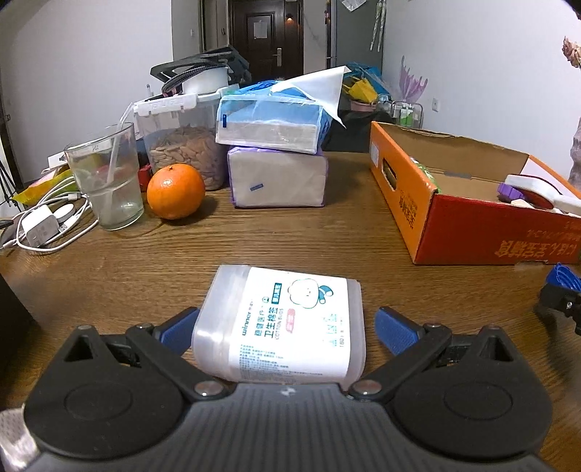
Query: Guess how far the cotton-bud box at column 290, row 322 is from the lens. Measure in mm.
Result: 127 mm
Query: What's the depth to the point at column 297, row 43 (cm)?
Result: 345.8 cm
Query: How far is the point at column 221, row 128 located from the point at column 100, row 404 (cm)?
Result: 25.4 cm
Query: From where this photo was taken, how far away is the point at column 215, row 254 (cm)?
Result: 23.4 cm
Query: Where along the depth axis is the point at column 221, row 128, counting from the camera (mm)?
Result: 246 mm
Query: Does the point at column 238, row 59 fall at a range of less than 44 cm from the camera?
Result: Yes
